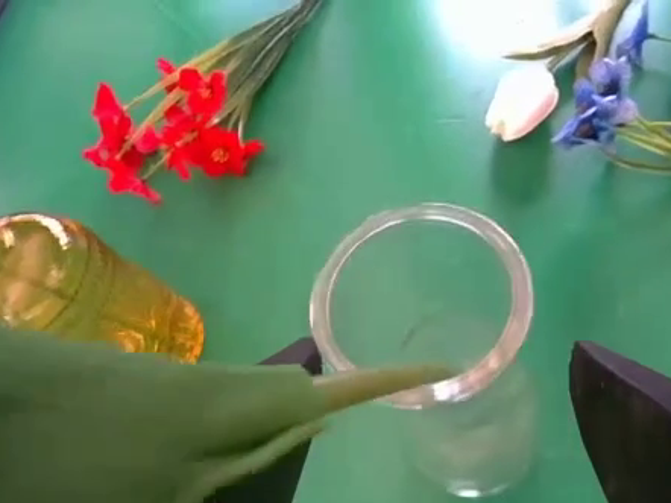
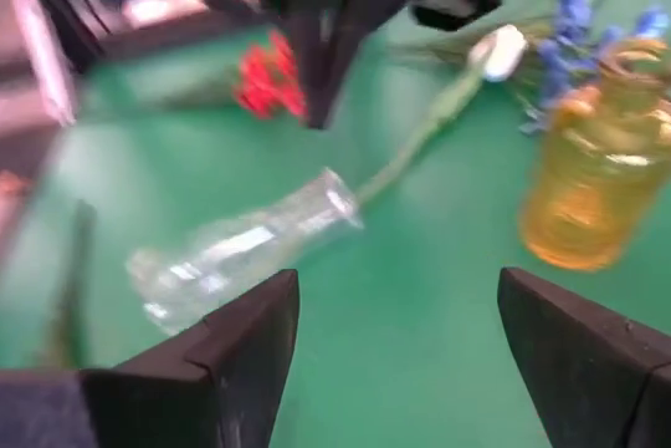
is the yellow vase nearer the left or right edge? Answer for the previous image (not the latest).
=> Left
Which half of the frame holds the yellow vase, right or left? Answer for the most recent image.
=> Right
